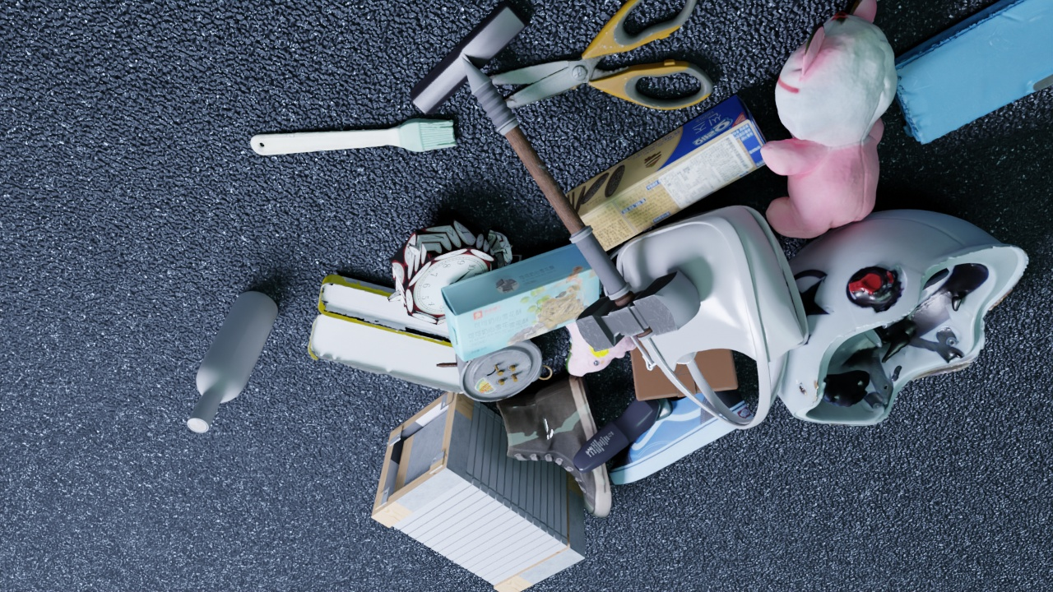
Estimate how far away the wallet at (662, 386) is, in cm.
91.6
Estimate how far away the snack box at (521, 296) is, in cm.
83.2
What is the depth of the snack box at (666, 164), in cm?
77.0
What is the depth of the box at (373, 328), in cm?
92.8
